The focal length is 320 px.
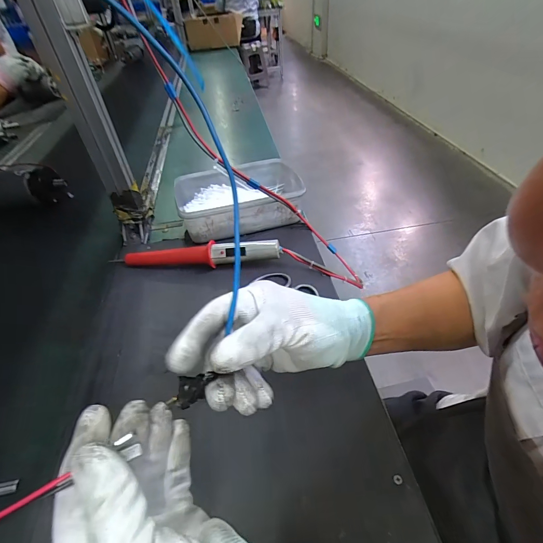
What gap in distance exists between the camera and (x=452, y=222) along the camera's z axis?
1.800 m

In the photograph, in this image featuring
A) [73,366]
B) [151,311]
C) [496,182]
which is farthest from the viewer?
[496,182]

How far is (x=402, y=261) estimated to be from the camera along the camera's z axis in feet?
5.179

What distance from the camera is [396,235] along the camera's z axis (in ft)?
5.765

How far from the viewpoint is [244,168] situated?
2.100 feet

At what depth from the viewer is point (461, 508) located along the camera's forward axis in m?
0.288

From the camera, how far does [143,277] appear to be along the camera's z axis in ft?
1.696

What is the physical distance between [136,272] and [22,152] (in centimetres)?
100.5

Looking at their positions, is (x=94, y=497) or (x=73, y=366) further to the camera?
(x=73, y=366)

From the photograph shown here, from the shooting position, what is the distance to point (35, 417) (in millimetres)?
371

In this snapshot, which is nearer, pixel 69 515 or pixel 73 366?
pixel 69 515

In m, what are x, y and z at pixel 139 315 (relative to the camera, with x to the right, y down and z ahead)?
(-0.191, 0.063, 0.463)

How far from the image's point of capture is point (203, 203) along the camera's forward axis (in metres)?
0.615

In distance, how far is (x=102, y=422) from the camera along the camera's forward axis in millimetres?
195

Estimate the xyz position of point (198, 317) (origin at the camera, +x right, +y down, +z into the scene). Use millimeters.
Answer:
(-53, 33, 233)

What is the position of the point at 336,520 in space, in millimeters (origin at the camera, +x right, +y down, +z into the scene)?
(57, 220, 283)

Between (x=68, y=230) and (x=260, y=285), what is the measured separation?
67.5 cm

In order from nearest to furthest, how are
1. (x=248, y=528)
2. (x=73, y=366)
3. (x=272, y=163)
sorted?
(x=248, y=528) → (x=73, y=366) → (x=272, y=163)

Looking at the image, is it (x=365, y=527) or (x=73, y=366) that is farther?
(x=73, y=366)

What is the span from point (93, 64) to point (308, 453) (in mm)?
2576

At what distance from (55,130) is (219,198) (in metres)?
1.021

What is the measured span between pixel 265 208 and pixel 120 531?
0.456 metres

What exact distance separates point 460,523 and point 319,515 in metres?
0.125
